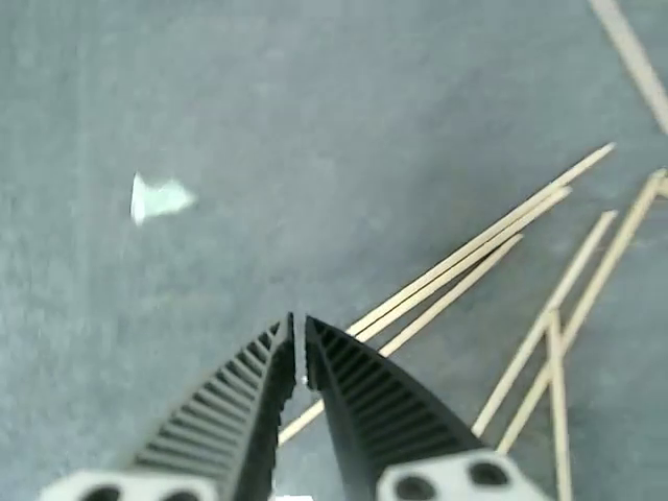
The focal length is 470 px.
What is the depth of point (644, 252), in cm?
25.8
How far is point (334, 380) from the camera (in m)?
0.102
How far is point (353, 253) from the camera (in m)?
0.253
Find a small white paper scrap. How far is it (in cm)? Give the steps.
Position in the image: (159, 197)
Endpoints: (131, 197), (186, 207)
Span in the image = sqrt((186 - 131)^2 + (207 - 197)^2) = 56 px
Real span: about 2.9 cm
Distance from the camera = focal length * real span / span in the image = 470 * 2.9 / 56 = 24.3 cm
